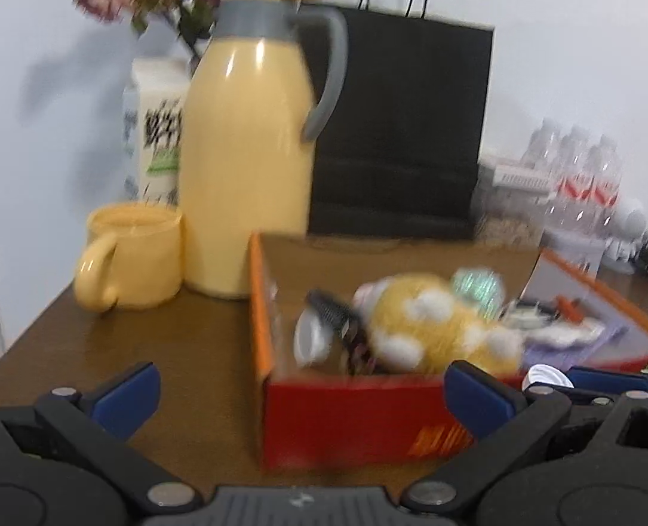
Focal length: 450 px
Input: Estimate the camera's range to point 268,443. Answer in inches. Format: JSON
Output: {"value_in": 8.9}
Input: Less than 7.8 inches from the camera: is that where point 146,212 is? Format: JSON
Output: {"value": false}
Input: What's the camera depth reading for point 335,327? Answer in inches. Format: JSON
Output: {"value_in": 12.2}
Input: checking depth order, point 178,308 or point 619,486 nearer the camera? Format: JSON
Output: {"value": "point 619,486"}
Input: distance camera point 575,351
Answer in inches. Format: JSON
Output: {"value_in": 11.6}
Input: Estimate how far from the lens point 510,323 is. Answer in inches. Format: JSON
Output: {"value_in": 13.0}
